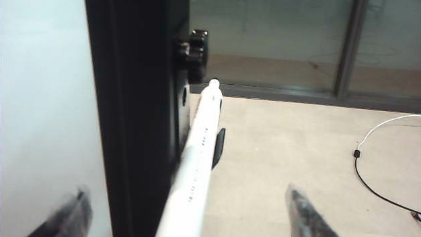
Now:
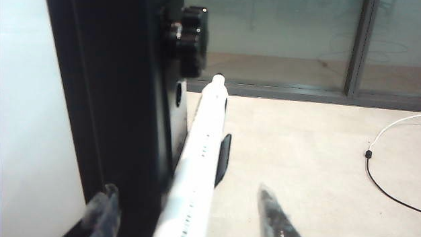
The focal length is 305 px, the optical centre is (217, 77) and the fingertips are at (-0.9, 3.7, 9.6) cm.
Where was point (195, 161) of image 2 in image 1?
[197, 148]
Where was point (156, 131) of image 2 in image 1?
[169, 124]
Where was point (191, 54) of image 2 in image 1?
[196, 67]
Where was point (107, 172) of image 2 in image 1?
[129, 155]
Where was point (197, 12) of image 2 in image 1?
[201, 35]
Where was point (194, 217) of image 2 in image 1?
[197, 188]
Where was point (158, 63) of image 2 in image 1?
[172, 73]
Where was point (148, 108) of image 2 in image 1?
[165, 106]
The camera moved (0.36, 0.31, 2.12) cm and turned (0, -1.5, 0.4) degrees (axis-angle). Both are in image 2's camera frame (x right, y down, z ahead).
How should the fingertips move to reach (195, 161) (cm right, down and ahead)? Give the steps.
Match in image 1: (197, 148)
Lens distortion: small, but the shift is too small to rely on once the turn is undone
Depth ≈ 10.9 cm
Right of the camera = (x - centre x) · depth / focal length = (195 - 217) · 10.9 / 305 = -0.8 cm
Down from the camera = (y - centre y) · depth / focal length = (161 - 77) · 10.9 / 305 = 3.0 cm
From the fingertips = (right, down, depth) - fingertips = (-0.8, 3.0, 10.9) - (-0.9, 3.7, 9.6) = (0.1, -0.7, 1.3) cm
Would closing now pinch that exact spot? no
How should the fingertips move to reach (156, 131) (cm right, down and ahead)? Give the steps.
Match in image 1: (169, 124)
Lens distortion: small
With the camera's turn undone = (169, 124) rotated by (0, 1.5, -0.4) degrees = (177, 124)
Shift in x = 177 - 156 = 21 px
Pixels from centre = 177 - 217 = -40 px
Depth = (focal length · move right - pixels from centre · move ahead) / shift = (305 · 0.36 - (-40) · 2.12) / 21 = (109.8 - (-84.8)) / 21 = 194.6 / 21 = 9.3 cm
Right of the camera = (x - centre x) · depth / focal length = (156 - 217) · 9.3 / 305 = -1.9 cm
Down from the camera = (y - centre y) · depth / focal length = (131 - 77) · 9.3 / 305 = 1.6 cm
From the fingertips = (right, down, depth) - fingertips = (-1.9, 1.6, 9.3) - (-0.9, 3.7, 9.6) = (-1.0, -2.1, -0.3) cm
Would closing now pinch that exact spot? no
